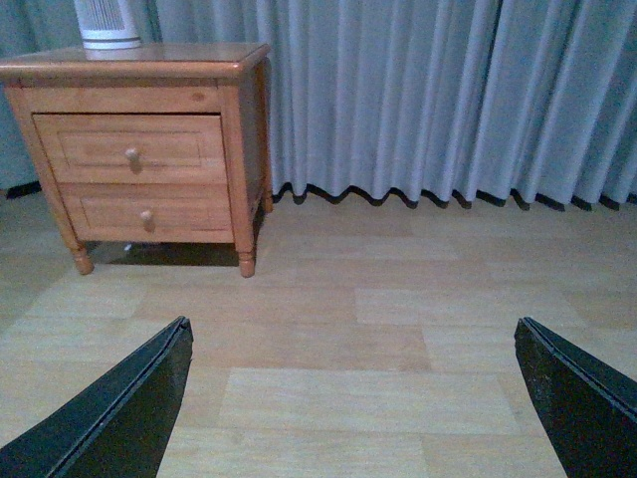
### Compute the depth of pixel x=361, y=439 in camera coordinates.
The depth is 646 mm.

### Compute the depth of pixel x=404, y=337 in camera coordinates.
The depth is 853 mm.

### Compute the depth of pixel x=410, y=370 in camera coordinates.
The depth is 771 mm.

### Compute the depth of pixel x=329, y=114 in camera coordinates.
The depth is 1117 mm.

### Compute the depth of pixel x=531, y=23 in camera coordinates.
The depth is 954 mm.

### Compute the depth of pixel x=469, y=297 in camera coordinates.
The depth is 971 mm.

